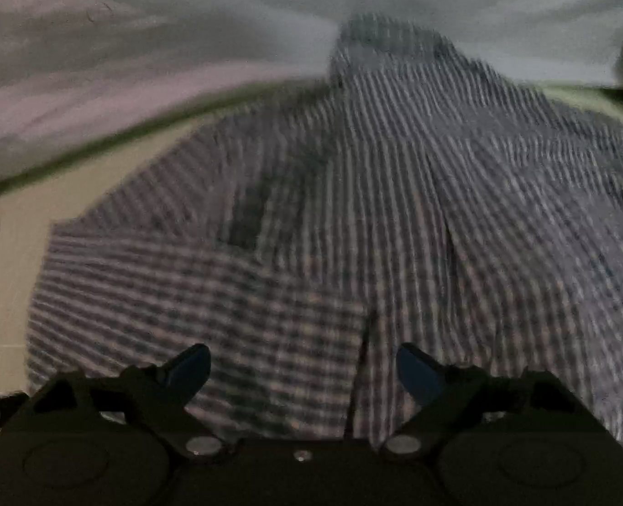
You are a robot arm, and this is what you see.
Measured from the camera, the closer of the spot at 112,466 and the plaid shirt at pixel 345,221 is the spot at 112,466.
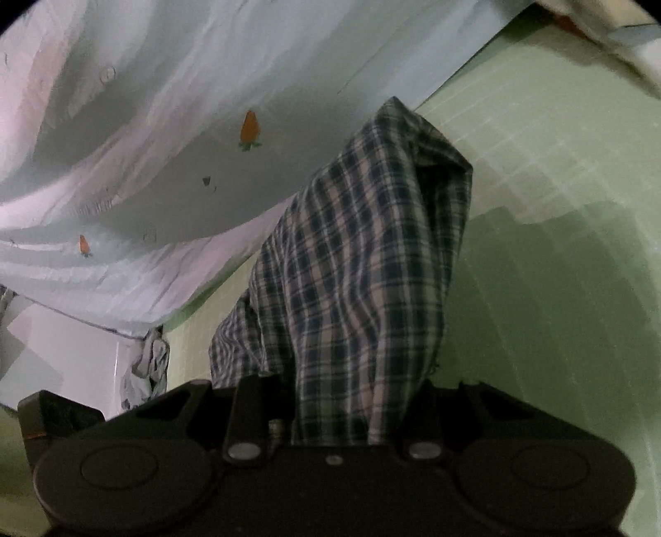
Measured from the camera, the closer of the spot at 520,293 and the carrot at pixel 250,128 is the spot at 520,293.
